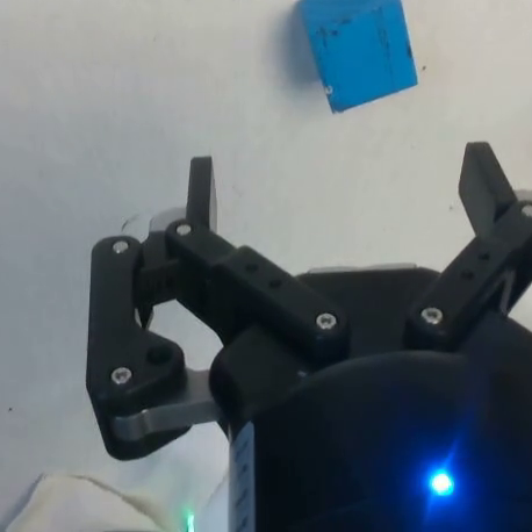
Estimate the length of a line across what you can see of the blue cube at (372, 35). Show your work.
Real size ≈ 4.9 cm
Endpoints: (314, 56), (406, 24)
Size in pixels = √((406 - 314)² + (56 - 24)²) = 97 px
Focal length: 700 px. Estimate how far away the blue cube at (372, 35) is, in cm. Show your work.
Depth = focal length · real size / size in pixels = 700 · 4.9 / 97 = 35.4 cm
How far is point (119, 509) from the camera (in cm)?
65.7
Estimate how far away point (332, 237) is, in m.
0.505
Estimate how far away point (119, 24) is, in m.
0.407
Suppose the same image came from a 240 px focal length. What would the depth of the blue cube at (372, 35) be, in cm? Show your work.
Depth = focal length · real size / size in pixels = 240 · 4.9 / 97 = 12.1 cm
